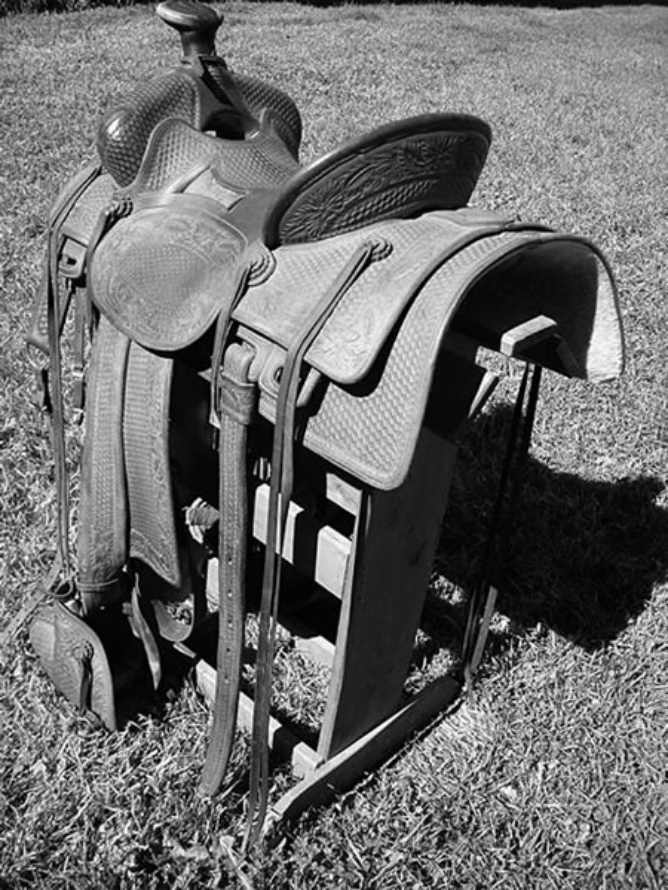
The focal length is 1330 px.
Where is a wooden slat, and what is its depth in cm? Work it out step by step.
Location: (386, 594)
Edges: (330, 757), (431, 430)
Span in pixels = √((431 - 330)² + (757 - 430)²) = 342 px
True span ≈ 48.3 cm
Depth = focal length · true span / span in pixels = 1330 · 48.3 / 342 = 187.8 cm
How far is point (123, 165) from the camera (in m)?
1.960
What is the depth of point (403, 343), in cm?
157.4
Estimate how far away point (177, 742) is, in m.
2.073
